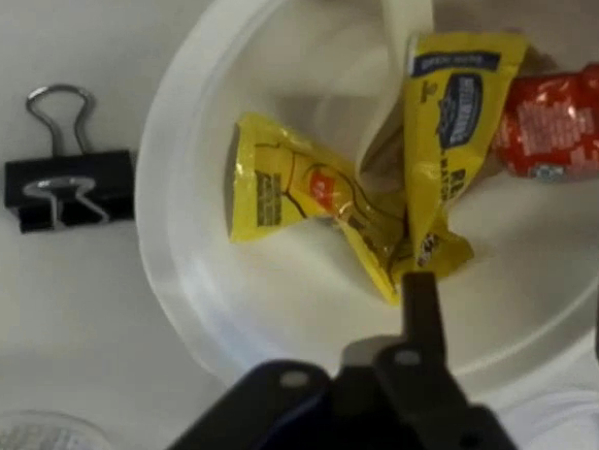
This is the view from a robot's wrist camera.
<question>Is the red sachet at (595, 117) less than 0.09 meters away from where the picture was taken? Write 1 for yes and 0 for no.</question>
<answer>0</answer>
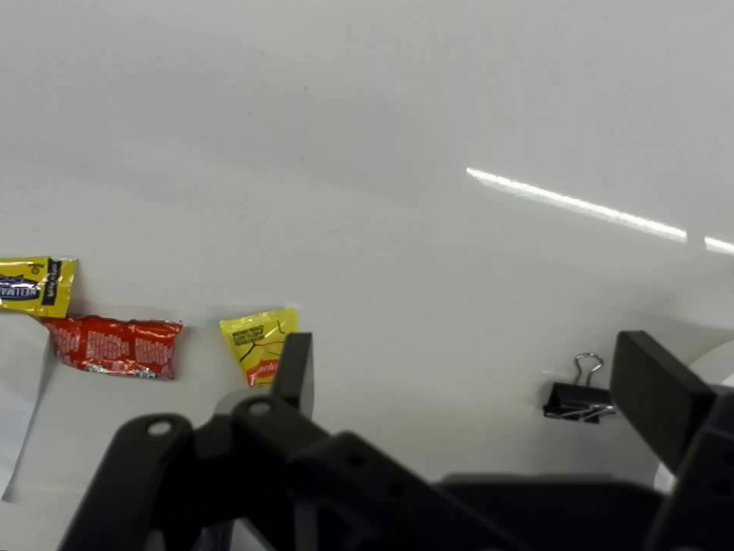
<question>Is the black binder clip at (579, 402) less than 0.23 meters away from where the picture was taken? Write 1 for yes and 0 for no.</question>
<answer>0</answer>
